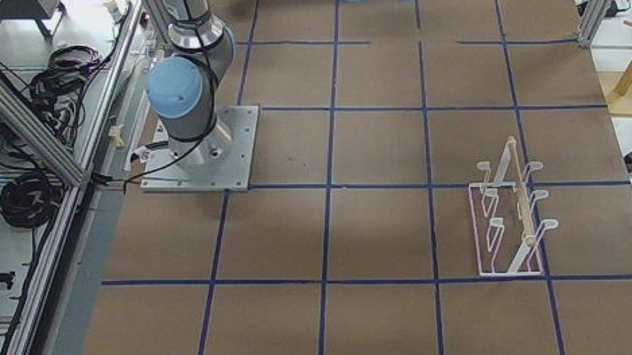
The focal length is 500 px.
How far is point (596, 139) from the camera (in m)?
1.242
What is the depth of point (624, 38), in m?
1.525
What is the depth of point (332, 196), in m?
1.162
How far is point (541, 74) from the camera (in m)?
1.351
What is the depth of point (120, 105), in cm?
231.8
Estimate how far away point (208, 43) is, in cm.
106.6
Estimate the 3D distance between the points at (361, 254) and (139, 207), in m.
0.530
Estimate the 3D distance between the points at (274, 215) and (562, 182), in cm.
68.3
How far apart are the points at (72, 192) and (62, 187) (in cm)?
4.0
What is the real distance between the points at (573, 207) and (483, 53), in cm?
52.5
